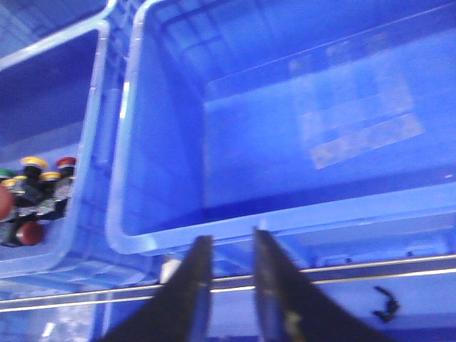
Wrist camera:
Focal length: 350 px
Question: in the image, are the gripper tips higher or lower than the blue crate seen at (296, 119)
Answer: lower

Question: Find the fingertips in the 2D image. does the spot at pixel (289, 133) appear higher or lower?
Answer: higher

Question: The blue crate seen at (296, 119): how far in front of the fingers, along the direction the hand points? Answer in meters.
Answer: 0.38m

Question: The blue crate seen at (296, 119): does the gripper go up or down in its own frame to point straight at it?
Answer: down

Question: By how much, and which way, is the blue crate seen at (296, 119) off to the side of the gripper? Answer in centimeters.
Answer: 9cm to the right

